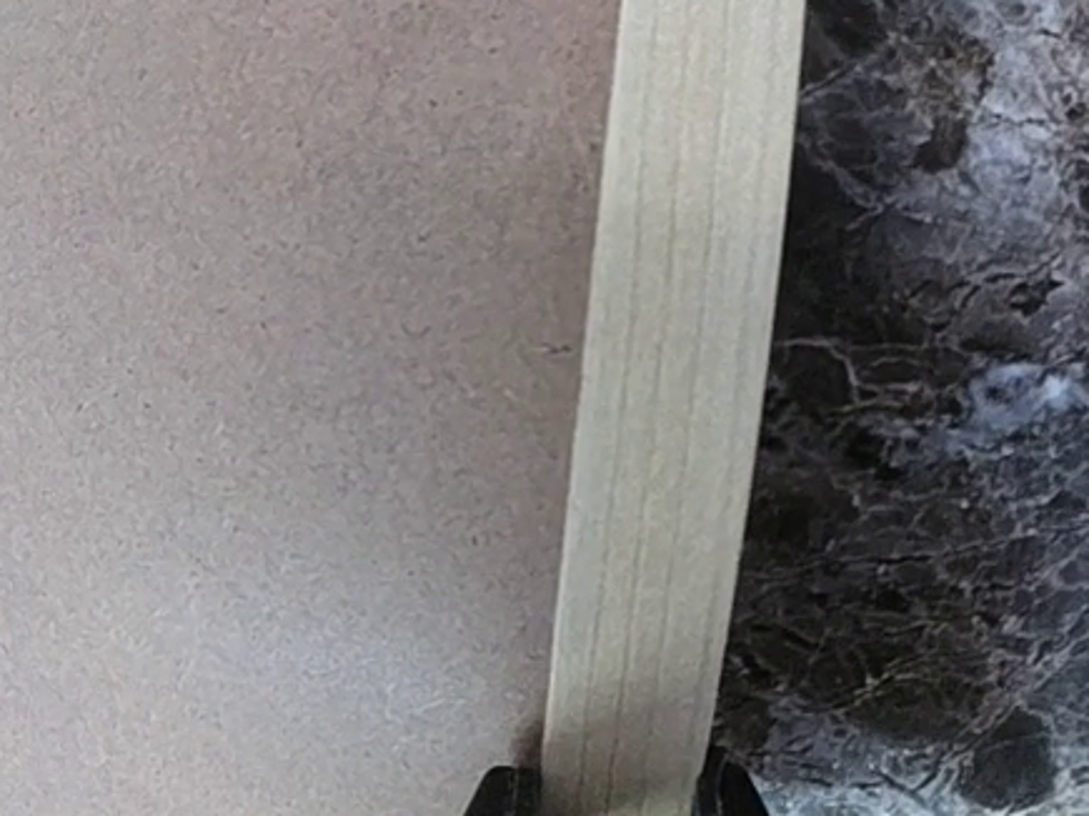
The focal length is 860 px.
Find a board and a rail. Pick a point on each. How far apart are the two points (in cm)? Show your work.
Board: at (211, 319), depth ≈ 9.8 cm
Rail: at (684, 266), depth ≈ 8.5 cm
Offset in the image plane ≈ 5.7 cm
Depth offset = 9.8 − 8.5 = 1.3 cm
Distance = √(offset in the image plane² + depth offset²) = √(5.7² + 1.3²) = 5.8 cm
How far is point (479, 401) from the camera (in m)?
0.097
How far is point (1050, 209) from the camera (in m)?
0.099
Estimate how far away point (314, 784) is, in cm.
10.5
